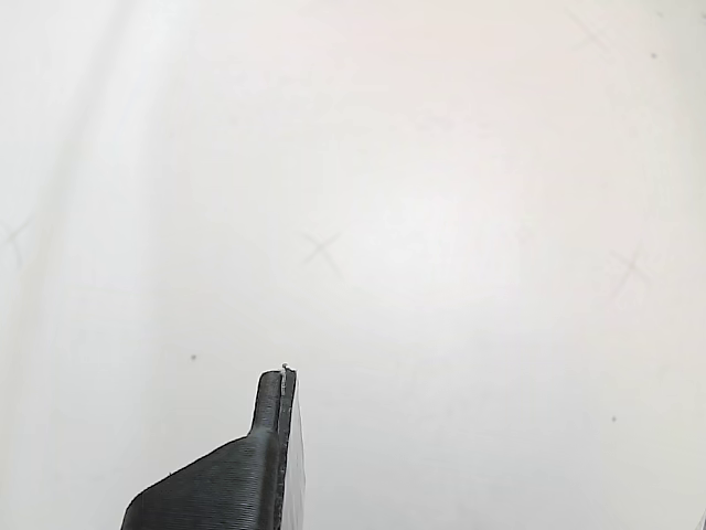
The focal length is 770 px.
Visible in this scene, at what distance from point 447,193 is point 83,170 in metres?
0.126

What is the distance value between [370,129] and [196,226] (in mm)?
70

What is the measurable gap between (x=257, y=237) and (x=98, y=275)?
0.177 ft

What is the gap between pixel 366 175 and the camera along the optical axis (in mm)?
256

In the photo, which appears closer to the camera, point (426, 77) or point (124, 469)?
point (124, 469)

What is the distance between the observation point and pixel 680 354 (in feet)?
0.805

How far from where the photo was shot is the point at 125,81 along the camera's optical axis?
26.0 cm

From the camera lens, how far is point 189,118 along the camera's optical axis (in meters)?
0.257

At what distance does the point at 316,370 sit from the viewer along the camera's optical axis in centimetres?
22.8

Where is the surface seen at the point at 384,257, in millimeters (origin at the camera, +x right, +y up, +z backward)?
(3, 3, -245)

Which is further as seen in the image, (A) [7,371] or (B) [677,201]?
(B) [677,201]

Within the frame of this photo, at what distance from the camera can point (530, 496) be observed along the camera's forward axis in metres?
0.220

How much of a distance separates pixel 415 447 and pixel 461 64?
14.5cm

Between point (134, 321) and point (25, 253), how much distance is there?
1.86 inches

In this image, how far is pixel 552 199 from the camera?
0.859ft

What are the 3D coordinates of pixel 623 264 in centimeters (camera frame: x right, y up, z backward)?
(8.8, 0.1, -25.6)

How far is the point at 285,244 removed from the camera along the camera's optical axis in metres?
0.242

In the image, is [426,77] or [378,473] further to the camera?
[426,77]

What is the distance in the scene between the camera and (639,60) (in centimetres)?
29.6

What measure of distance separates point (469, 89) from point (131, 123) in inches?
4.90

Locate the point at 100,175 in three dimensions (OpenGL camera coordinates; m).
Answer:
(-0.094, 0.032, -0.244)
